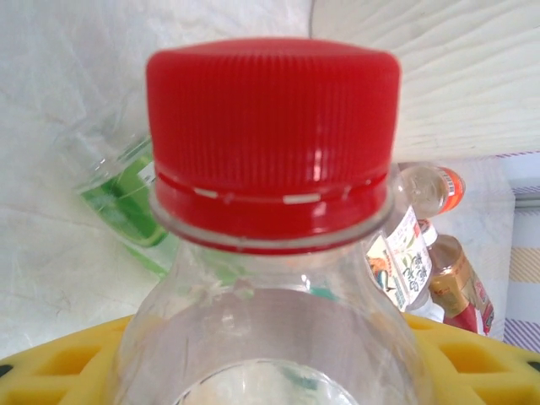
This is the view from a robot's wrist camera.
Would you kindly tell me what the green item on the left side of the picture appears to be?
It appears to be a clear bottle or container with a green label or contents, lying on the pale surface.
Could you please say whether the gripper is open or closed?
The yellow gripper fingers are spread apart, with a bottle between them, so it is not fully closed.
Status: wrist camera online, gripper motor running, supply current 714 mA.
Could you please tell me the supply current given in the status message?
The supply current is 714 mA.
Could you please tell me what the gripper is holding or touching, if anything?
A clear plastic bottle
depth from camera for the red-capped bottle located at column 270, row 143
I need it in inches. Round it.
around 2 in
